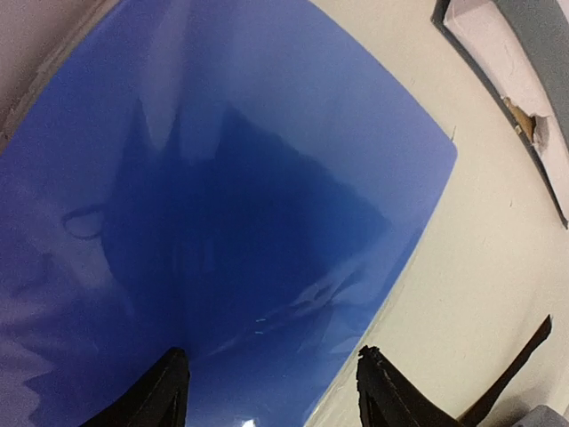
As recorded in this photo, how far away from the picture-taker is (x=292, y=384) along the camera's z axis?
0.11 m

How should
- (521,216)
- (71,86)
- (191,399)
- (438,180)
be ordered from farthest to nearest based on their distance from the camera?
(521,216) → (438,180) → (191,399) → (71,86)

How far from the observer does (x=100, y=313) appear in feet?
0.29

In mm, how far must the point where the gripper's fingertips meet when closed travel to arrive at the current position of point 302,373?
29

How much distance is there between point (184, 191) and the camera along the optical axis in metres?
0.10

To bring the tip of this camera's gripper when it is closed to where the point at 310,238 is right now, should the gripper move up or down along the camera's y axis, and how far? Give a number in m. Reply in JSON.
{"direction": "up", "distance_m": 0.040}

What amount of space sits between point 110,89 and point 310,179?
0.257 ft

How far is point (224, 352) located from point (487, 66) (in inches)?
8.23

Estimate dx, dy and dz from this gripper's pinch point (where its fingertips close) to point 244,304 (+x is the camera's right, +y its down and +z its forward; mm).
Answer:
(-12, -17, 12)

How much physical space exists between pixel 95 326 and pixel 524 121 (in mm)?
279

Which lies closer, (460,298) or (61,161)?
(61,161)

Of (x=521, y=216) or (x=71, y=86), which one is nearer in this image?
(x=71, y=86)

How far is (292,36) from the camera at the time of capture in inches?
4.21

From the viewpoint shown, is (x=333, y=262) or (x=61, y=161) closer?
(x=61, y=161)

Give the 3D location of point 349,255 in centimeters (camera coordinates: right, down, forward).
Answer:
(2.9, 1.9, 11.9)

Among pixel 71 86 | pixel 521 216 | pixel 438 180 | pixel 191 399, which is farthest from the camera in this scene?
pixel 521 216

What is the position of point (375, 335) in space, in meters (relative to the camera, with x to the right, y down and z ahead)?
(0.046, 0.060, 0.129)

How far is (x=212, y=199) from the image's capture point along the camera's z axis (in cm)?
10.0

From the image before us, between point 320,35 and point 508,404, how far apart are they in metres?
0.38

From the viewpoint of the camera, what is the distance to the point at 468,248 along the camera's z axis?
151 millimetres

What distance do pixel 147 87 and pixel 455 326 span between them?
19.8 centimetres

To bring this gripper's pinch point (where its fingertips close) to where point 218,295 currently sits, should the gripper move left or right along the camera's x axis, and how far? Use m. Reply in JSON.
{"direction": "left", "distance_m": 0.021}

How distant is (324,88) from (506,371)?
28.5 cm

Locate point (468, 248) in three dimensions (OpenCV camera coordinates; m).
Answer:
(0.110, 0.023, 0.150)

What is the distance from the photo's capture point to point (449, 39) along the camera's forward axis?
139mm

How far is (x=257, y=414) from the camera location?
0.359ft

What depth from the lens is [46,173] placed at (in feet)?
0.26
